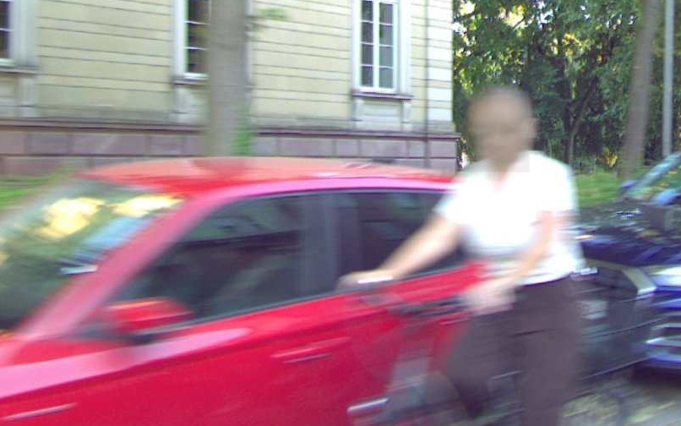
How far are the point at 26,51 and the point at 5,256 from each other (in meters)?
15.9

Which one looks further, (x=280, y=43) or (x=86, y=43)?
(x=280, y=43)

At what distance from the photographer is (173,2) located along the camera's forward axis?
34769 mm

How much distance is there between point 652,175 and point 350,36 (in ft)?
54.1

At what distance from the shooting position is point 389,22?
24.3 meters

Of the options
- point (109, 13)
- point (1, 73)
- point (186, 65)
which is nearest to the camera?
point (1, 73)

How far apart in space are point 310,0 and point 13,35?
7379mm

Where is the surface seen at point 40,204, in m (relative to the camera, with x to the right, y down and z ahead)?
(-1.26, -0.04, 3.71)

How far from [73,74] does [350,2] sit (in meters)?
7.69

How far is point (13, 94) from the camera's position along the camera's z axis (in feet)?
58.5

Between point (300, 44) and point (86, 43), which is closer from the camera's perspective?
point (86, 43)

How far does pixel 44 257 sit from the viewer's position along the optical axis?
3.25 metres

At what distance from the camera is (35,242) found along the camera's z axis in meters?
3.33

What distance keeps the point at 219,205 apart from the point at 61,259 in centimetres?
59

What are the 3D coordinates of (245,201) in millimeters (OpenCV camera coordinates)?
(-361, -46, 3318)

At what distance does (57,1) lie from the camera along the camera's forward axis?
718 inches

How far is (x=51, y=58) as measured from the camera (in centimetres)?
1824

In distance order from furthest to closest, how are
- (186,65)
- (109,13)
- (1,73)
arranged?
(186,65) → (109,13) → (1,73)

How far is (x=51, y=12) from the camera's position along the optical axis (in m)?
18.2

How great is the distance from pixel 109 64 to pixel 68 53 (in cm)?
87

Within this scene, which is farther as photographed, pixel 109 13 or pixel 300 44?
pixel 300 44

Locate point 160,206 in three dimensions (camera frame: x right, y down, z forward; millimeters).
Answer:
(-657, -28, 3201)

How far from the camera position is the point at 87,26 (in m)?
18.6
